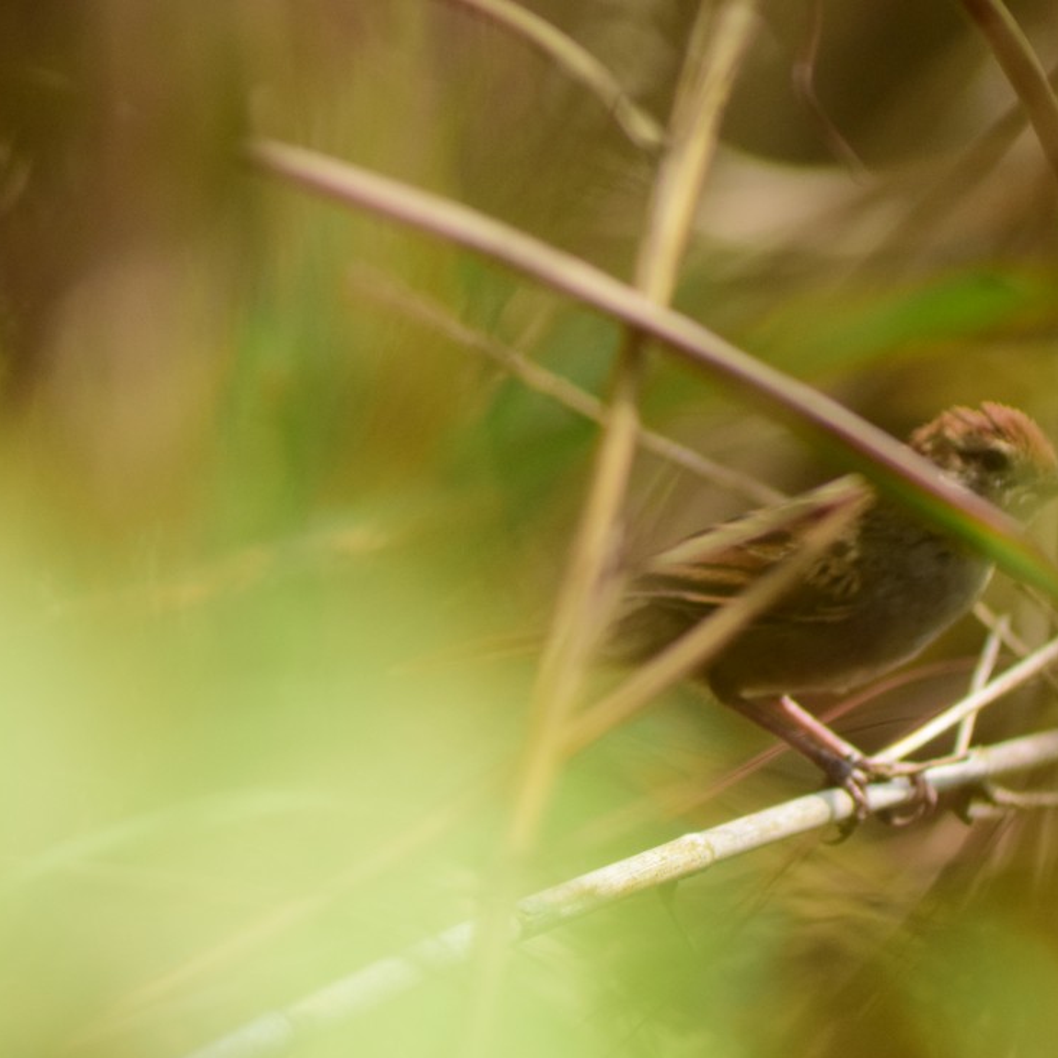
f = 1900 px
Find the distance between the bird and the camera.
A. 0.369 metres B. 0.968 metres C. 0.598 metres D. 0.228 metres
A.
